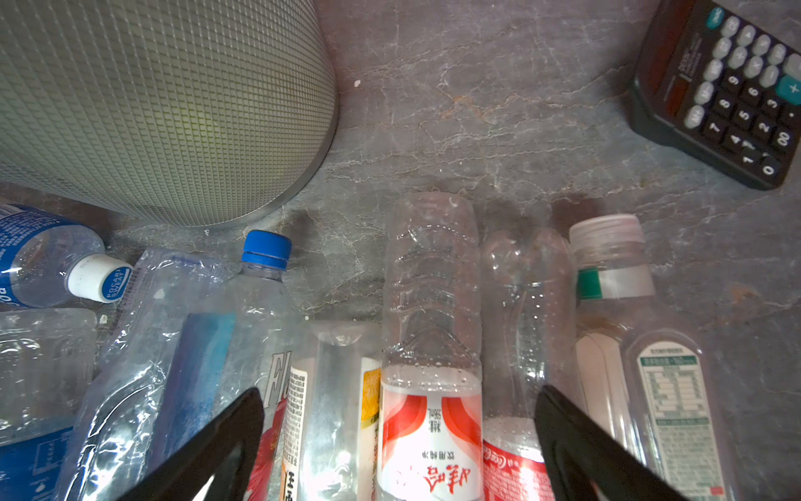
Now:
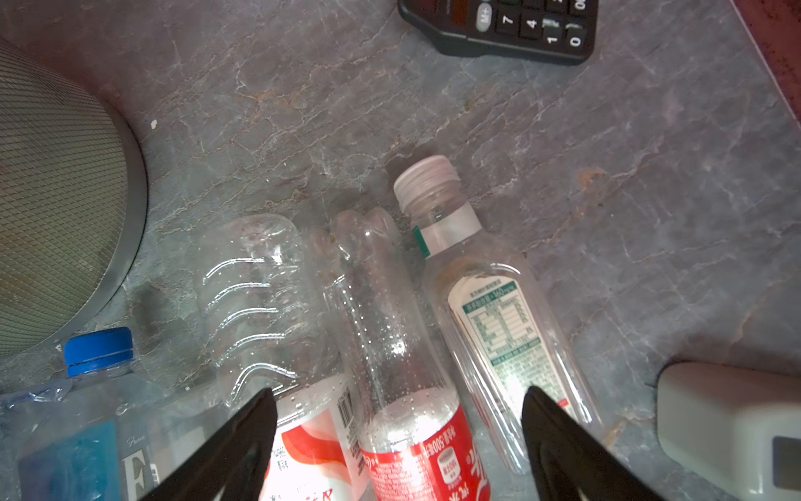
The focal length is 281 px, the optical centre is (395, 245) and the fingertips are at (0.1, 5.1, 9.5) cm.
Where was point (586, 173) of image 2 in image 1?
[740, 288]
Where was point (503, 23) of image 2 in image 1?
[709, 129]
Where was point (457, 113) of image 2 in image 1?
[631, 185]
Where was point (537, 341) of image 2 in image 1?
[705, 421]
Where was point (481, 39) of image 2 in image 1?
[685, 134]
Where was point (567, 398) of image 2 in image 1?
[723, 488]
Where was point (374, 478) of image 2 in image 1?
[496, 474]
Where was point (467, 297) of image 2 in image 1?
[647, 351]
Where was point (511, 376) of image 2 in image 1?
[673, 443]
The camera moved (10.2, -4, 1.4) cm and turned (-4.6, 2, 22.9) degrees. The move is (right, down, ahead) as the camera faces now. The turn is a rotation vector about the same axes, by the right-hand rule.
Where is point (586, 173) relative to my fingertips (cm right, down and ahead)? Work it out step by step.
Match in image 1: (740, 288)
Lens distortion: small
Corrected for the turn = (740, 288) rotated by (4.6, -2, -22.9) degrees = (706, 133)
Disparity in x = 706 - 586 = 120 px
Pixels from centre = 706 - 395 = 311 px
Depth = (focal length * move right - pixels from centre * move ahead) / disparity = (281 * 10.2 - 311 * 1.4) / 120 = (2866.2 - 435.4) / 120 = 2430.8 / 120 = 20.3 cm
Right of the camera ≈ 13.8 cm
Down from the camera ≈ -4.9 cm
From the fingertips = (right, down, depth) - fingertips = (13.8, -4.9, 20.3) - (0.1, 5.1, 9.5) = (13.7, -10.0, 10.8) cm
Would the fingertips close on that exact spot? no
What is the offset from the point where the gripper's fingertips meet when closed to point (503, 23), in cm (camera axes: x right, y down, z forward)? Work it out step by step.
Match in image 1: (709, 129)
Lens distortion: small
Corrected for the turn = (709, 129) rotated by (4.6, -2, -22.9) degrees = (630, -9)
Disparity in x = 630 - 503 = 127 px
Pixels from centre = 630 - 395 = 235 px
Depth = (focal length * move right - pixels from centre * move ahead) / disparity = (281 * 10.2 - 235 * 1.4) / 127 = (2866.2 - 329) / 127 = 2537.2 / 127 = 20.0 cm
Right of the camera ≈ 7.7 cm
Down from the camera ≈ -14.7 cm
From the fingertips = (right, down, depth) - fingertips = (7.7, -14.7, 20.0) - (0.1, 5.1, 9.5) = (7.6, -19.8, 10.5) cm
Would the fingertips close on that exact spot? no
